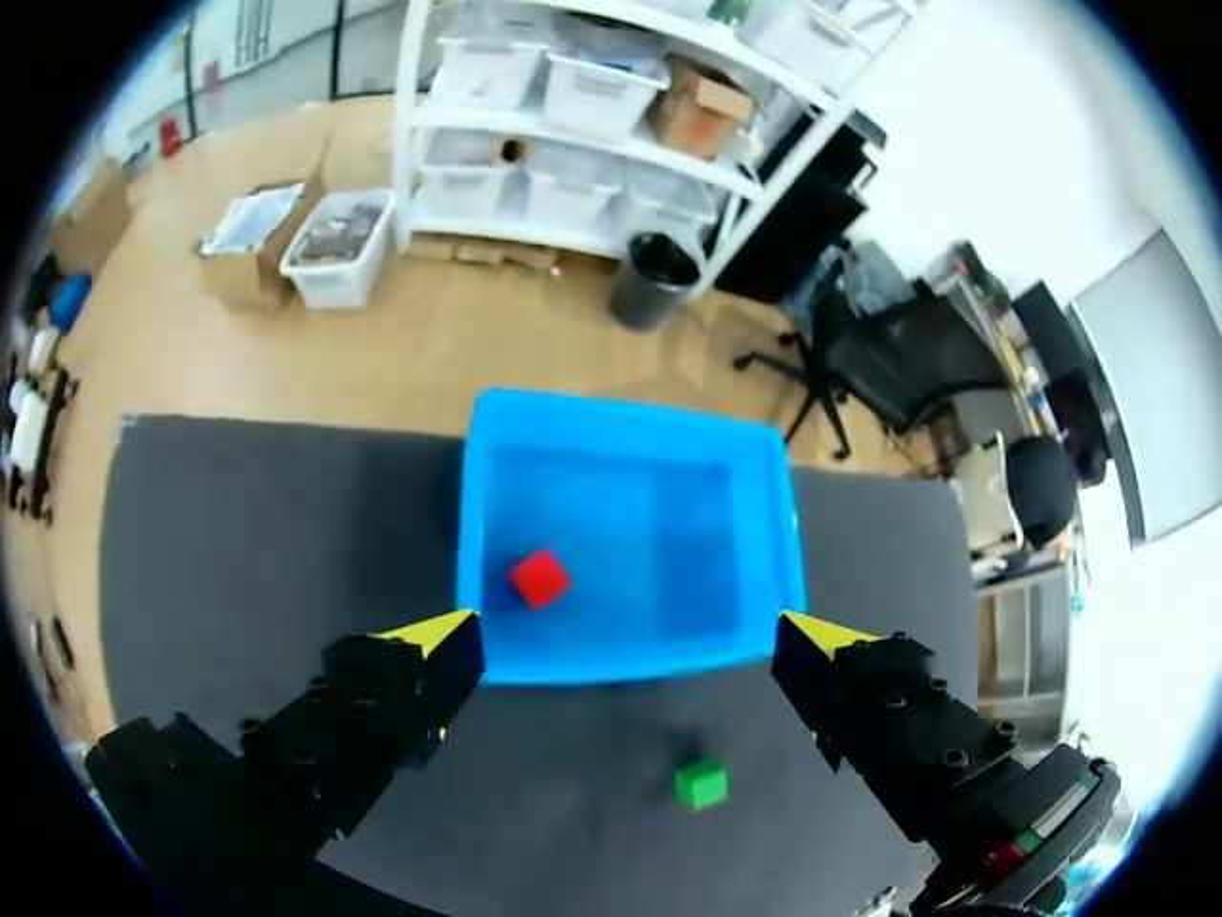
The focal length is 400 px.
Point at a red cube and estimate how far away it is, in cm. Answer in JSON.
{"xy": [541, 581], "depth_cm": 24.2}
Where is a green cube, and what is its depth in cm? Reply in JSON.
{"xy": [701, 784], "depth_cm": 23.0}
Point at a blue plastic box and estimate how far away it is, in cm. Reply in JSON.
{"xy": [659, 505], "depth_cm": 32.3}
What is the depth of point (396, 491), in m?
0.255
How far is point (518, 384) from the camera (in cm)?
111.4
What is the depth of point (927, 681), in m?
0.053
